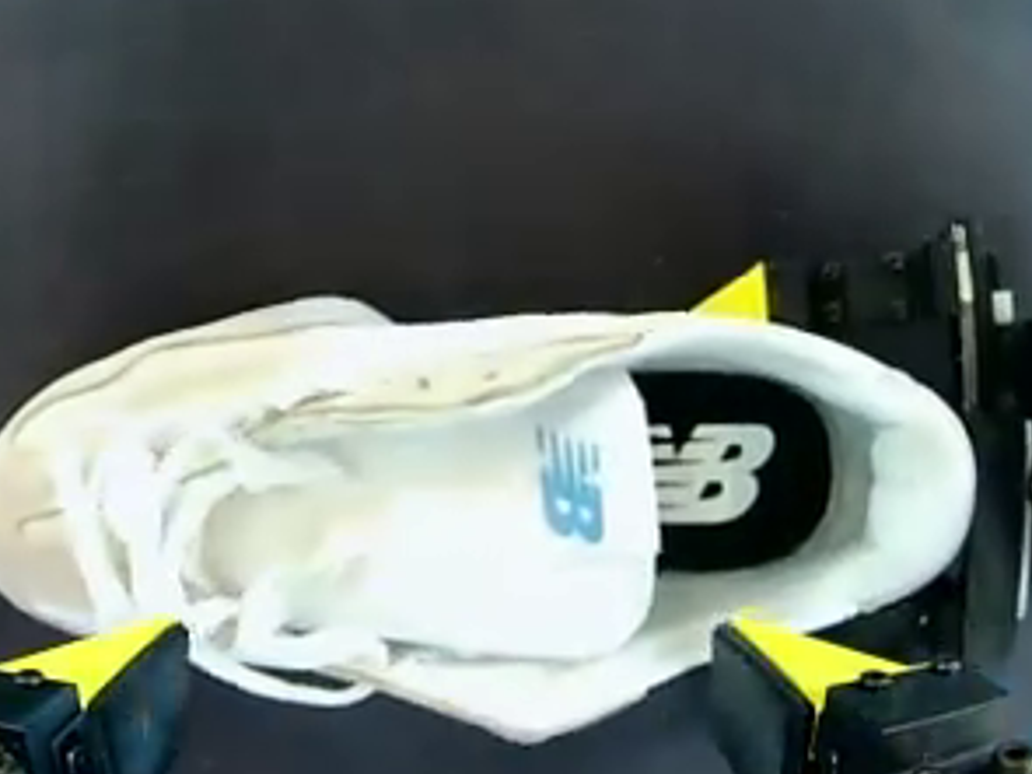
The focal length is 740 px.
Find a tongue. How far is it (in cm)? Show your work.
Position in the image: (474, 534)
Endpoints: (410, 428), (465, 653)
Apparent size = √((465 − 410)² + (653 − 428)²) = 232 px
Real size ≈ 5.2 cm
Depth = focal length × real size ÷ apparent size = 740 × 5.2 ÷ 232 = 16.6 cm
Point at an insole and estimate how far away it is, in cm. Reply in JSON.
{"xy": [746, 457], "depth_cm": 20.7}
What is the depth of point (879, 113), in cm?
25.3
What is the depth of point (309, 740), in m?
0.24
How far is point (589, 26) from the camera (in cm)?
25.5
